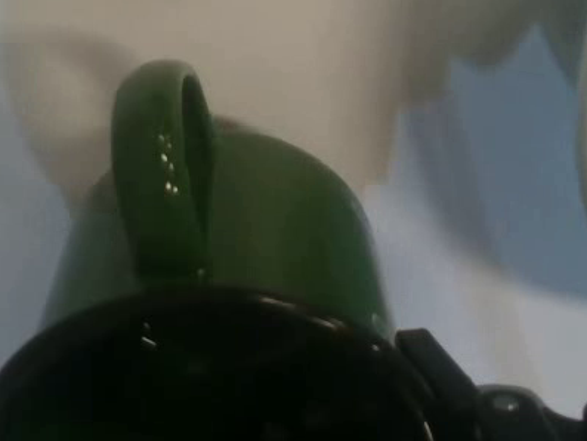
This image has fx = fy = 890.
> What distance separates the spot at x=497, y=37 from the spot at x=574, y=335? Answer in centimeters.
9.2 centimeters
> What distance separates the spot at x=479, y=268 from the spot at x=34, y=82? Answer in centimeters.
13.3 centimeters
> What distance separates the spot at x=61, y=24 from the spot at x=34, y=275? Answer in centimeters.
7.2 centimeters
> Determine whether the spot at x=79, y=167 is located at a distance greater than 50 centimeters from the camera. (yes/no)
no
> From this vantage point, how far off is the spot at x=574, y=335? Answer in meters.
0.268 meters
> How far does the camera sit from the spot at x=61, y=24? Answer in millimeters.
226 millimeters
